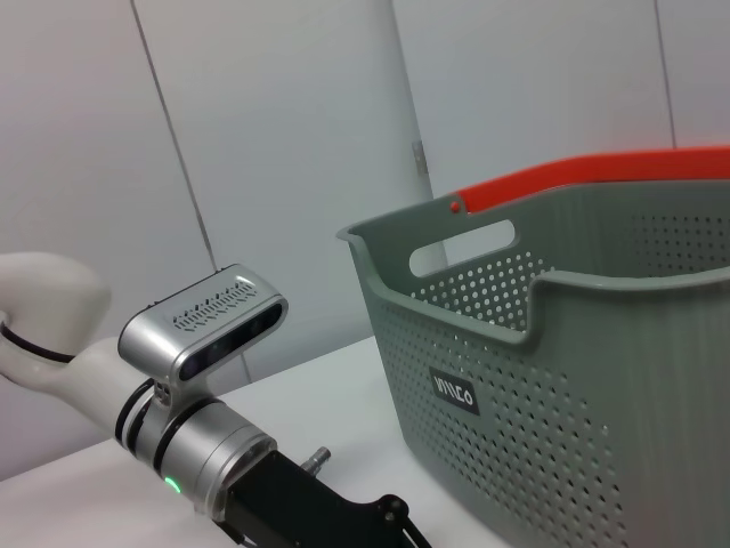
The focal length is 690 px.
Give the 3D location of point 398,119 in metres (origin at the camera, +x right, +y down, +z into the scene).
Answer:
(0.035, -0.206, 0.908)

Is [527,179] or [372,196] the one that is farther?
[372,196]

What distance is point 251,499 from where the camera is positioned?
429mm

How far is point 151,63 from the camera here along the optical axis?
0.793m

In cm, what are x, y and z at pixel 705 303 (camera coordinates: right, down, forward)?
(12.8, 1.0, 26.8)

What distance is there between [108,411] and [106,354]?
45 mm

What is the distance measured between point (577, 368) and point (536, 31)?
1.440 feet

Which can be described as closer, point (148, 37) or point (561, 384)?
point (561, 384)

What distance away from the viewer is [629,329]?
28.5cm

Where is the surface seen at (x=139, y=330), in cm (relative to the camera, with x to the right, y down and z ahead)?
(-14.3, 3.3, 42.7)

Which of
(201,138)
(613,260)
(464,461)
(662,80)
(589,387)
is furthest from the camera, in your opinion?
(201,138)

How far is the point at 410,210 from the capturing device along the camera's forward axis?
594mm

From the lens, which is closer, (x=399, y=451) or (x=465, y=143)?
(x=399, y=451)

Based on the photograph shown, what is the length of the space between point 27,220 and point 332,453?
1.429 feet

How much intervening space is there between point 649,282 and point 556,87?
1.407 ft

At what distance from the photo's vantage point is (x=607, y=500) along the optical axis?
0.333 m

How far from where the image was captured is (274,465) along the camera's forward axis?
0.447 m

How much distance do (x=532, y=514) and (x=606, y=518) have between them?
0.068 m

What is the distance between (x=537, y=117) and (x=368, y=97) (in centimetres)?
26.9

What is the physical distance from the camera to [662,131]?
563mm

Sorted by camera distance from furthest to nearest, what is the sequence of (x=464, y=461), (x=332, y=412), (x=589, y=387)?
(x=332, y=412) > (x=464, y=461) > (x=589, y=387)

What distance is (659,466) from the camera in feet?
0.989

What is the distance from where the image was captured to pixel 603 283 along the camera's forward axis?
280 millimetres
